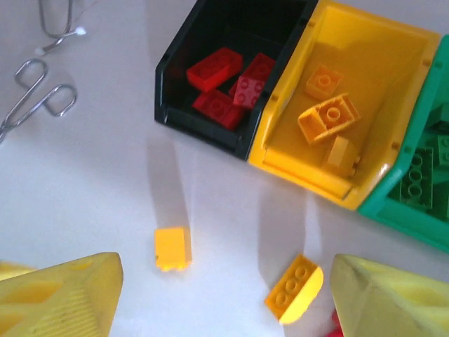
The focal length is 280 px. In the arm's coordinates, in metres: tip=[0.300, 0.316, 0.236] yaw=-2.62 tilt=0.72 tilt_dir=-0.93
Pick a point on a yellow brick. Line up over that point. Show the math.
Yellow brick: pixel (172, 241)
Going straight down, the gripper lands at: (245, 248)
Error right in the image ≈ -0.075 m
Error up in the image ≈ 0.006 m
Image right, in the arm's axes = (cos(yaw), sin(yaw)) = (cos(-2.62), sin(-2.62)) = (-0.867, -0.498)
Image up, in the arm's axes = (-sin(yaw), cos(yaw)) = (0.498, -0.867)
Move = error right · image right + error up · image up = -0.075 · (-0.867, -0.498) + 0.006 · (0.498, -0.867) = (0.068, 0.032) m
New position = tip + move = (0.300, 0.316) + (0.068, 0.032) = (0.368, 0.348) m
Distance to move = √(0.068² + 0.032²) = 0.075 m
Lined up already (within 0.02 m)? 0.075 ≥ 0.02, so no
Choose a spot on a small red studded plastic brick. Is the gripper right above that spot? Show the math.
Small red studded plastic brick: pixel (220, 66)
Going straight down, the gripper lands at: (245, 248)
Error right in the image ≈ -0.027 m
Error up in the image ≈ 0.207 m
Image right, in the arm's axes = (cos(yaw), sin(yaw)) = (cos(-2.62), sin(-2.62)) = (-0.867, -0.498)
Image up, in the arm's axes = (-sin(yaw), cos(yaw)) = (0.498, -0.867)
Move = error right · image right + error up · image up = -0.027 · (-0.867, -0.498) + 0.207 · (0.498, -0.867) = (0.126, -0.166) m
New position = tip + move = (0.300, 0.316) + (0.126, -0.166) = (0.426, 0.150) m
Distance to move = √(0.126² + (-0.166)²) = 0.208 m
Lined up (within 0.02 m)? 0.208 ≥ 0.02, so no
